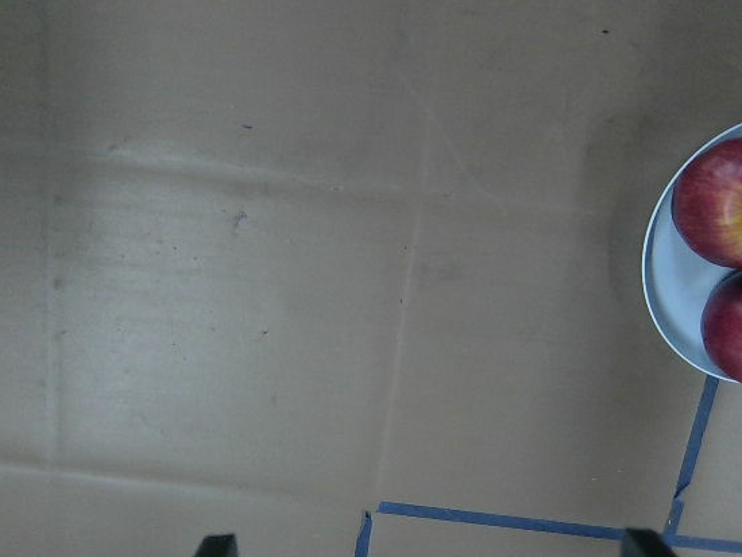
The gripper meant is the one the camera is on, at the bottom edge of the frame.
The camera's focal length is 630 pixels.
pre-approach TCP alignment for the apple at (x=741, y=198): 19 centimetres to the right, then 11 centimetres up.
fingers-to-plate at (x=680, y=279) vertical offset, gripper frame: 6 centimetres up.
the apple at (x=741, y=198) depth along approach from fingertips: 21 centimetres.
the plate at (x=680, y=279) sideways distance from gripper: 20 centimetres to the right.
